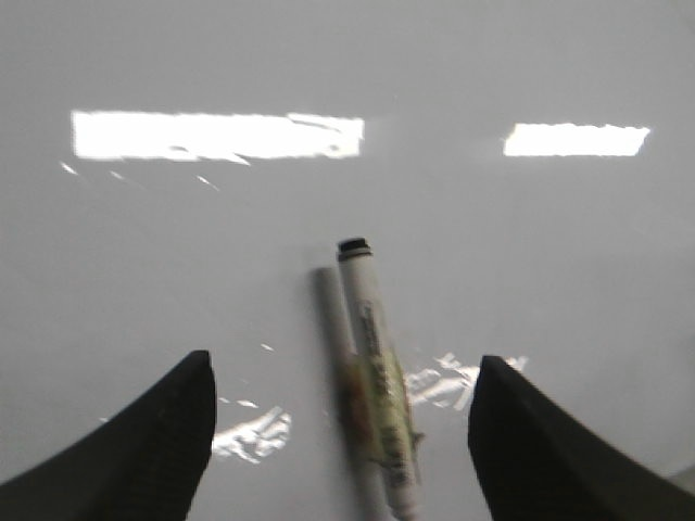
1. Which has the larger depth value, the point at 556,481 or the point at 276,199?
The point at 276,199
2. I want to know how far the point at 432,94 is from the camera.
305 millimetres
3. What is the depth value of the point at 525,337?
297 millimetres
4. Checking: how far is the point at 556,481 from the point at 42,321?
171 millimetres
